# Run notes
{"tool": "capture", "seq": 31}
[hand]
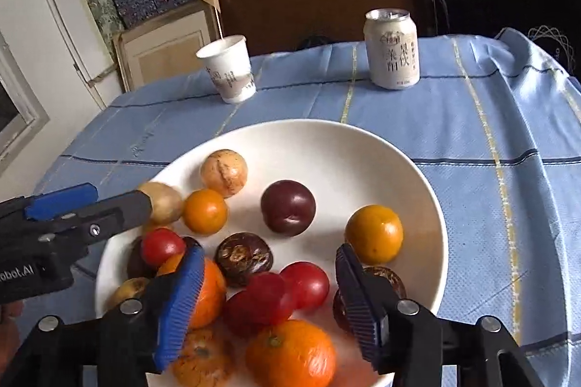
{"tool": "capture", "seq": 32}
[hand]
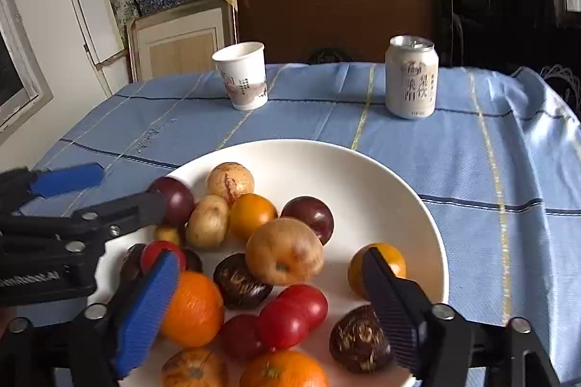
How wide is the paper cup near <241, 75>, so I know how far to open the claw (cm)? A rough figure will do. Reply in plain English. A gripper closing on the paper cup near <241, 75> needs an opening of about 6cm.
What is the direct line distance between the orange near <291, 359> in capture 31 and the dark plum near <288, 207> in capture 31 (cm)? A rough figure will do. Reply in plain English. From the orange near <291, 359> in capture 31 to the dark plum near <288, 207> in capture 31 it is 10cm.
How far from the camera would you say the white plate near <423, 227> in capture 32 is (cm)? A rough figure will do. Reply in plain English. The camera sees the white plate near <423, 227> in capture 32 at a depth of 18cm.
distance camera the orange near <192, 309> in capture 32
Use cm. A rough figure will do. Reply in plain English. Seen from the camera, the orange near <192, 309> in capture 32 lies at a depth of 15cm.
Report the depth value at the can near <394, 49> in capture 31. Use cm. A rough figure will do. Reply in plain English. Measured from the camera, the can near <394, 49> in capture 31 is 29cm away.
